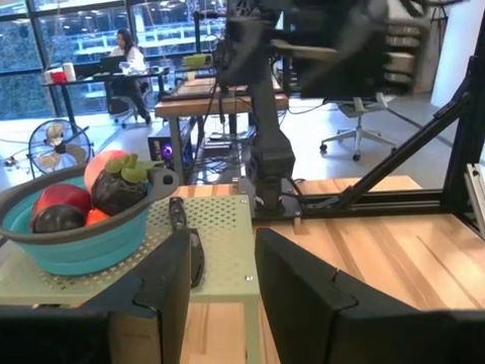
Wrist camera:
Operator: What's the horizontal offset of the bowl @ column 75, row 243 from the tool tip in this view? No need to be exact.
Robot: 0.13 m to the left
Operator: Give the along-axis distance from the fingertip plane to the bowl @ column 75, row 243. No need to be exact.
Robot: 0.19 m
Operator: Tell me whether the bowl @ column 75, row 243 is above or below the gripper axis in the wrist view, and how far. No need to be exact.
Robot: 0.11 m down
